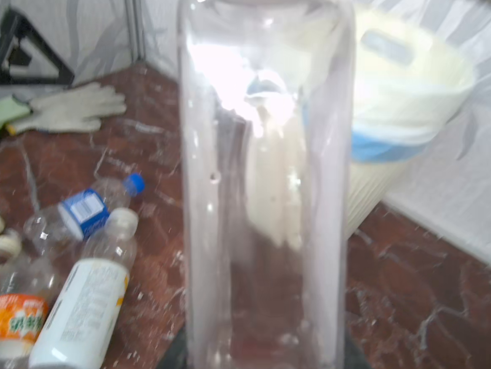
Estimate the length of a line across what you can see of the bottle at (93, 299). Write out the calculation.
Real size ≈ 6.3 cm
Opposite edges: (64, 285), (118, 312)
Size in the image = √((118 - 64)² + (312 - 285)²) = 60 px
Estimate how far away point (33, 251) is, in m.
0.391
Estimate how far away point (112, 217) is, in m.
0.400
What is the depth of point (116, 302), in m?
0.321
